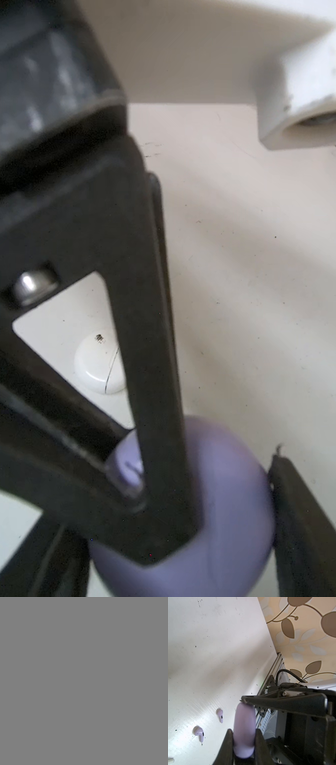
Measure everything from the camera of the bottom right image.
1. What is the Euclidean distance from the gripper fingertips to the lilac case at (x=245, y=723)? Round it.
roughly 2 centimetres
